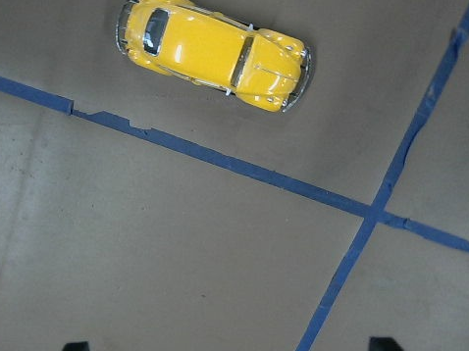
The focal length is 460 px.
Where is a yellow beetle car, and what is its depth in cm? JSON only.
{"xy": [172, 36], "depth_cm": 27.0}
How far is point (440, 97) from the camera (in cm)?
31.1
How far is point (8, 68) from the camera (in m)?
0.317
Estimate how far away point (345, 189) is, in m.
0.333
